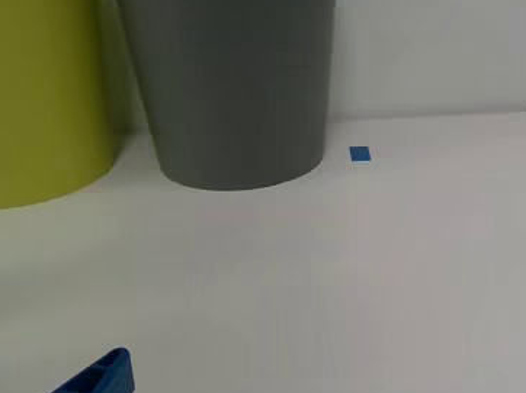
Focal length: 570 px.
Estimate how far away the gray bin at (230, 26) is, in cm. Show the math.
Actual size ≈ 16.5 cm
Edge pixels: (128, 39), (332, 39)
Size in the image = 332 - 128 = 204 px
Distance from the camera = focal length · actual size / size in the image = 570 · 16.5 / 204 = 46.1 cm
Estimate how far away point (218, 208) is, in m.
0.46
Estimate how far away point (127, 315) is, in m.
0.34
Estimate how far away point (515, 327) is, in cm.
32.1
